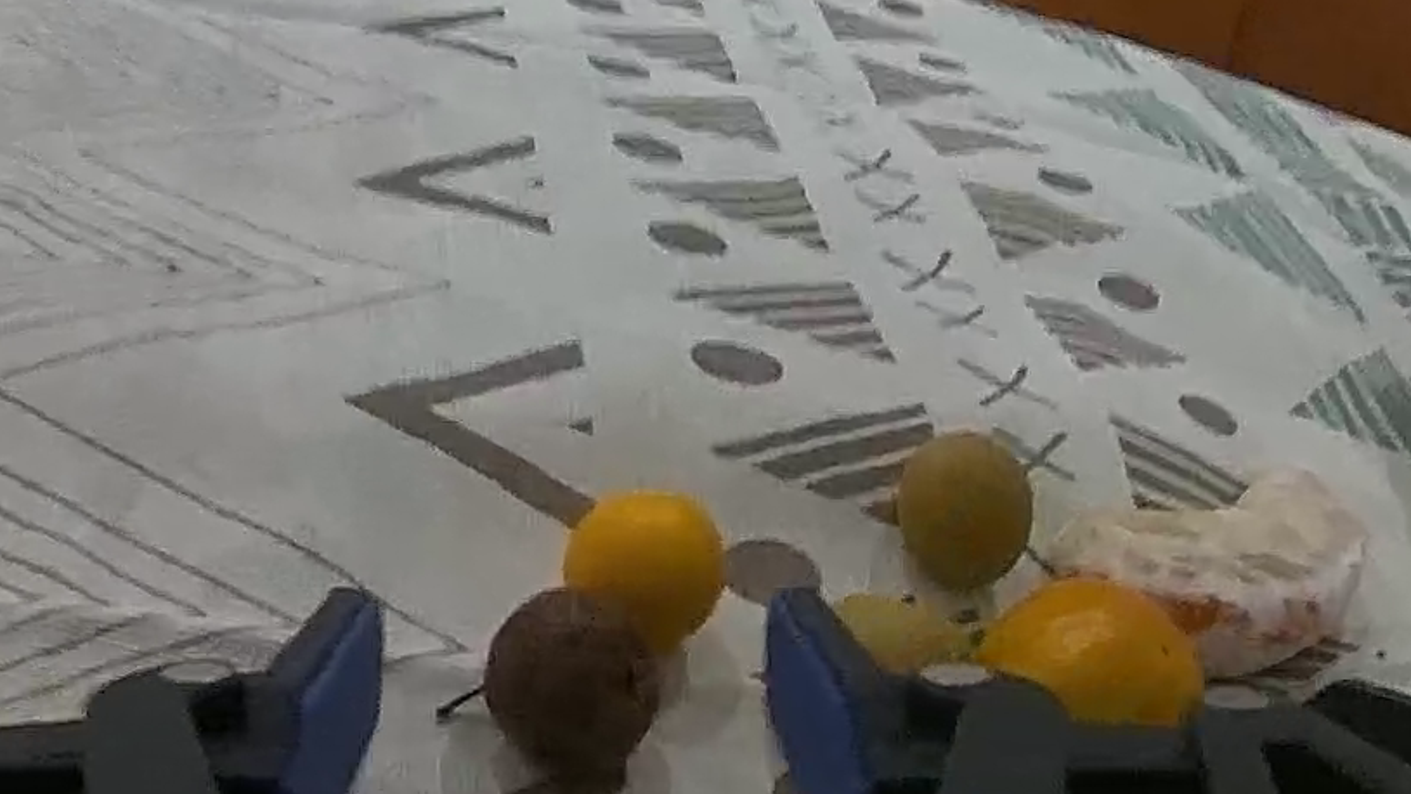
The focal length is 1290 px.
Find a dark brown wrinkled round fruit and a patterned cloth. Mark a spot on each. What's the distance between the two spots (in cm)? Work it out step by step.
Dark brown wrinkled round fruit: pixel (571, 683), depth: about 17.0 cm
Patterned cloth: pixel (224, 245), depth: about 25.6 cm
Gap across the image: about 9.6 cm
Depth gap = 25.6 - 17.0 = 8.6 cm
Total distance = sqrt(gap across the image^2 + depth gap^2) = sqrt(9.6^2 + 8.6^2) = 12.9 cm
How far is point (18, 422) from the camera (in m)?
0.201
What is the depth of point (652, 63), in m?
0.376
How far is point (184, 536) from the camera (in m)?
0.192
